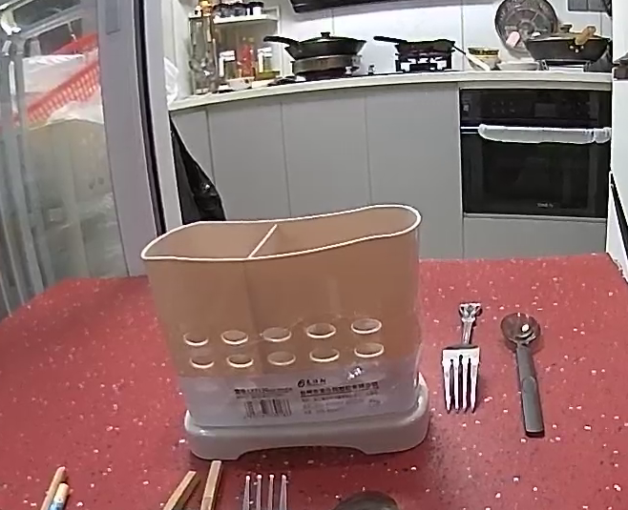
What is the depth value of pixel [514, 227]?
1.95m

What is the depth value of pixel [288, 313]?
0.30m

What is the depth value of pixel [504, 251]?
1.99m

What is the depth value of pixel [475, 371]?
0.42m

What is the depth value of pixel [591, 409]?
0.35m

